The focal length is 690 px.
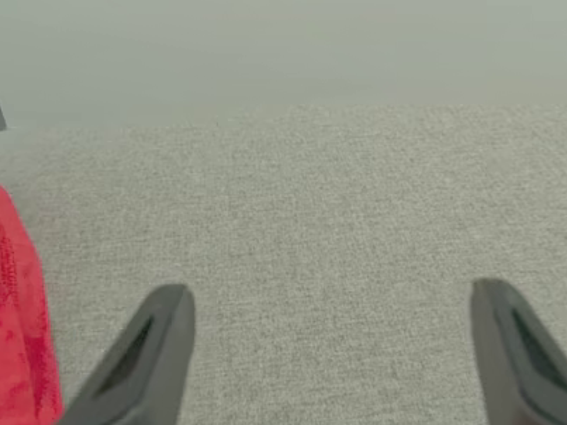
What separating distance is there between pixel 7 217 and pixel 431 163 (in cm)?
20.8

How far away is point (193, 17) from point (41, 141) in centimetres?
32.8

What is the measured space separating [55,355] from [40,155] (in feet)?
0.626

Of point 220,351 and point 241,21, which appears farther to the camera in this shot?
point 241,21

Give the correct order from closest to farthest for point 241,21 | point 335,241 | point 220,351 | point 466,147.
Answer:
point 220,351 → point 335,241 → point 466,147 → point 241,21

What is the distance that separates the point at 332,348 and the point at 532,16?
0.613 m

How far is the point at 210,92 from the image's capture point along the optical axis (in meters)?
0.752

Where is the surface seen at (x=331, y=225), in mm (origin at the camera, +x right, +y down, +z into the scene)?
(22, 7, 315)

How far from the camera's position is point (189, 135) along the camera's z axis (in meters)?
0.420

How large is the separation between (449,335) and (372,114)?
0.685ft

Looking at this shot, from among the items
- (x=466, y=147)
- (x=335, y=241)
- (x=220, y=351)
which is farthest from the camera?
(x=466, y=147)

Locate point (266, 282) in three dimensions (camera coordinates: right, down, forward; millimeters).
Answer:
(-7, 29, 282)

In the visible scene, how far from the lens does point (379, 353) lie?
246mm

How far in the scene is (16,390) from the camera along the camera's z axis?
0.218 meters

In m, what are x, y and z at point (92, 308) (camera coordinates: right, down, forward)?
(-0.075, 0.038, 0.273)

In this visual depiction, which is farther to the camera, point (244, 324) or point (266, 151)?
point (266, 151)

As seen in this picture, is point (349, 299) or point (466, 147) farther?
point (466, 147)

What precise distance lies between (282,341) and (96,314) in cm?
7.5

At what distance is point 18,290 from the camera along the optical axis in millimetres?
253

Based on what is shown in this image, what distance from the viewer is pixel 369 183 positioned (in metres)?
0.348

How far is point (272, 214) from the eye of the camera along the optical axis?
1.068 ft

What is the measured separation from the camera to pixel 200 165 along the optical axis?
37.7 cm

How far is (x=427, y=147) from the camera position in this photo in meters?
0.381
